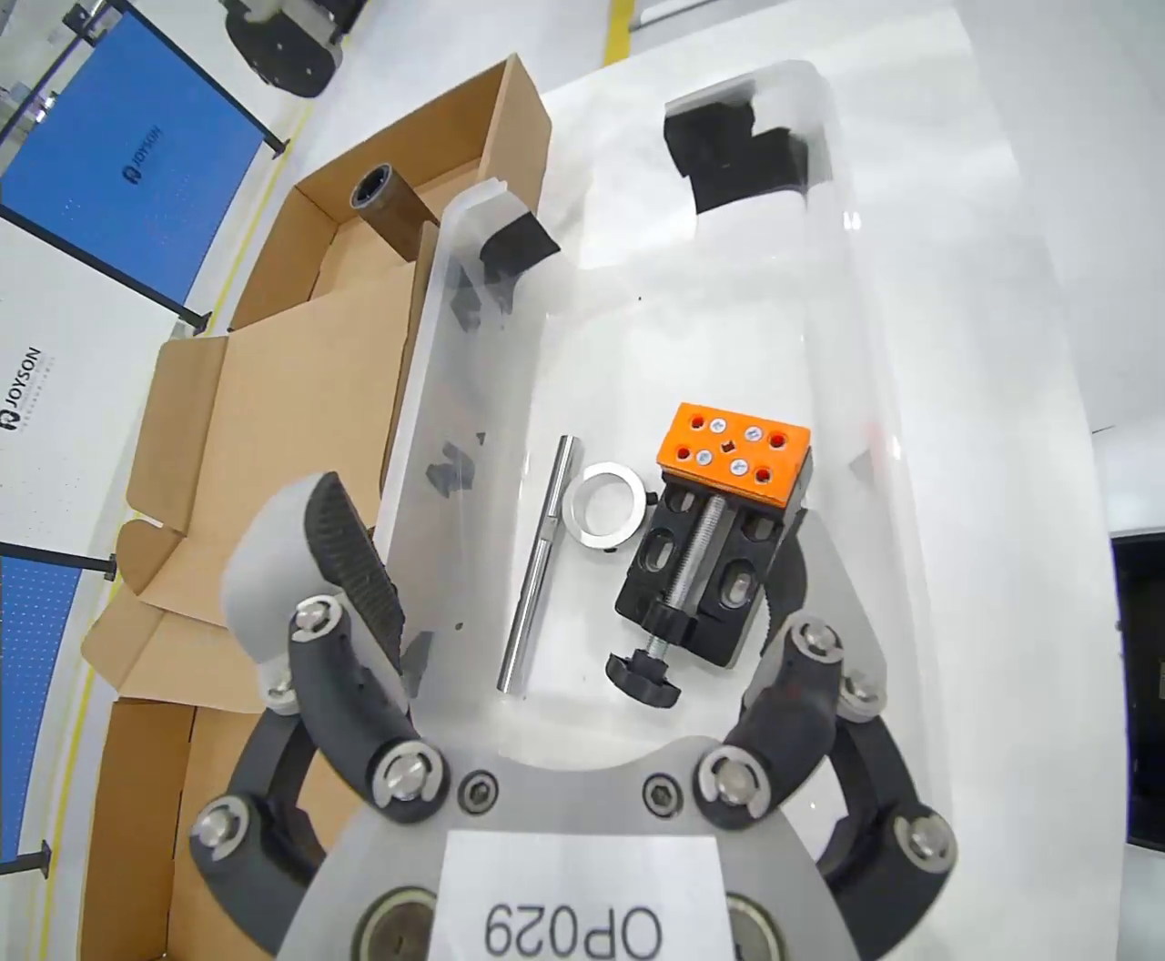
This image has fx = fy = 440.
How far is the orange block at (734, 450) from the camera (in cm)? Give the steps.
Real span ≈ 5.9 cm
Opposite edges: (668, 431), (800, 469)
Apparent span = √((800 − 668)² + (469 − 431)²) = 137 px
Depth = focal length × real span ÷ apparent span = 440 × 5.9 ÷ 137 = 18.9 cm
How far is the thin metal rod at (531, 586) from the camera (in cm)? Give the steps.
Real span ≈ 15.1 cm
Opposite edges: (505, 693), (570, 435)
Apparent span = √((570 − 505)² + (693 − 435)²) = 266 px
Depth = focal length × real span ÷ apparent span = 440 × 15.1 ÷ 266 = 25.0 cm
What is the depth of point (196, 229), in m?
2.317
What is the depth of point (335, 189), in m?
0.492
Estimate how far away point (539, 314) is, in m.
0.316
